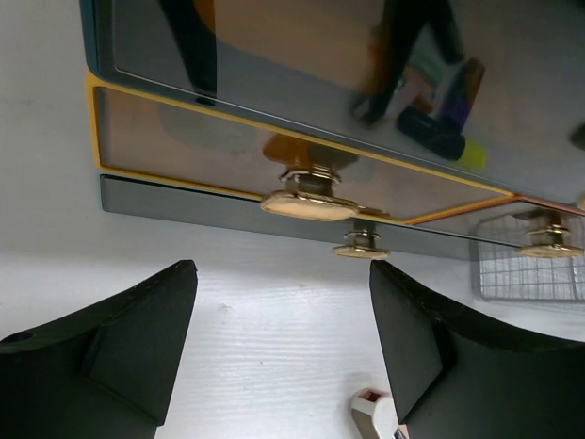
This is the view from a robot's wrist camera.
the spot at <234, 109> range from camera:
4.0 inches
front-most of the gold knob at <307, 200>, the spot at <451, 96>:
the spot at <451, 96>
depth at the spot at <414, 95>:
3.7 inches
